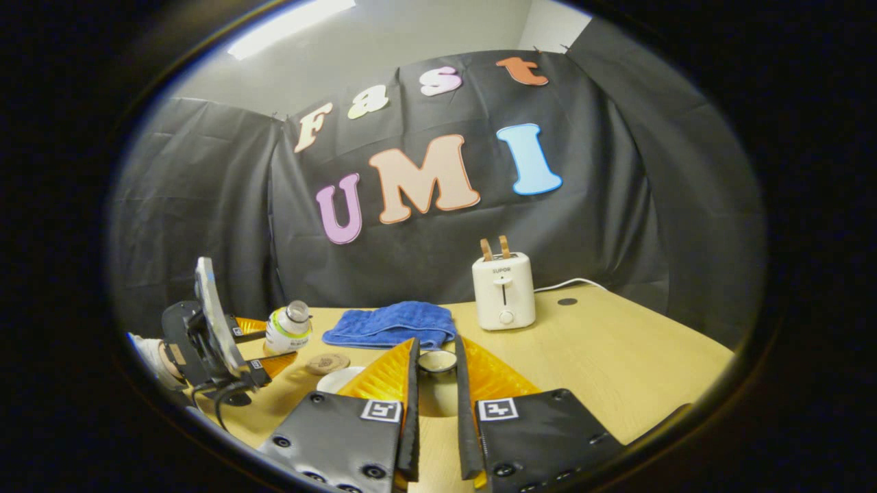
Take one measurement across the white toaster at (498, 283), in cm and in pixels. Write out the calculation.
Actual span ≈ 12.2 cm
Edges: (472, 287), (532, 280)
Apparent span = √((532 − 472)² + (287 − 280)²) = 60 px
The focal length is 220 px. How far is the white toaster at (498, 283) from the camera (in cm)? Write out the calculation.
Distance from the camera = focal length × actual span / apparent span = 220 × 12.2 / 60 = 44.7 cm
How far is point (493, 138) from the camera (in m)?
0.69
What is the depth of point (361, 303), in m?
0.86
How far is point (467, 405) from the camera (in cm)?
6.6
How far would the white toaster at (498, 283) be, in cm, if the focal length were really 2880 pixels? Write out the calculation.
Distance from the camera = focal length × actual span / apparent span = 2880 × 12.2 / 60 = 585.6 cm
